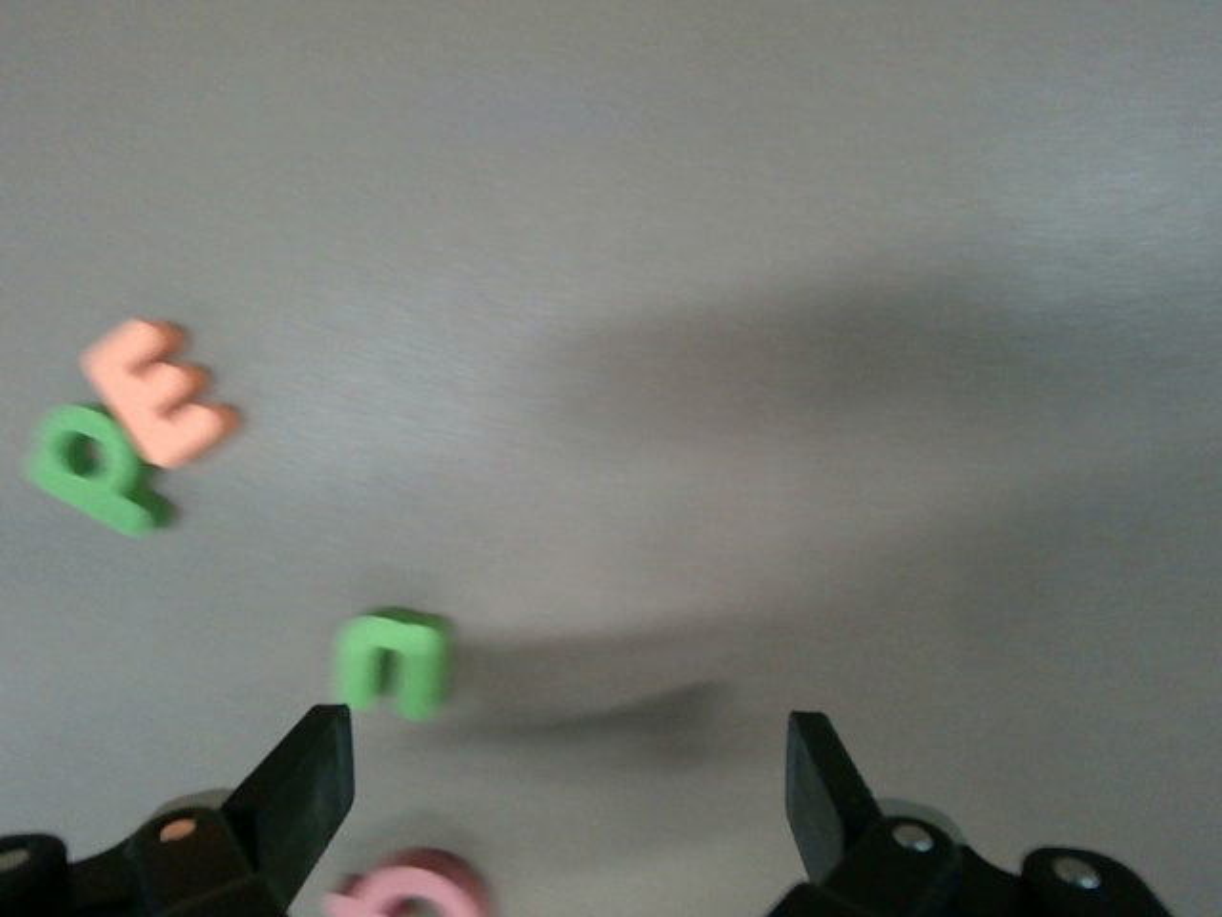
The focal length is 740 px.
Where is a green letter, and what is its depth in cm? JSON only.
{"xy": [392, 660], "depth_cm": 18.1}
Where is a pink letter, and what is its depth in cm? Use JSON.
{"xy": [411, 889], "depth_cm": 18.1}
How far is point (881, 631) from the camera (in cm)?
16.9
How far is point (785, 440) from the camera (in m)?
0.166
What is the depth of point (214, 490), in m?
0.181
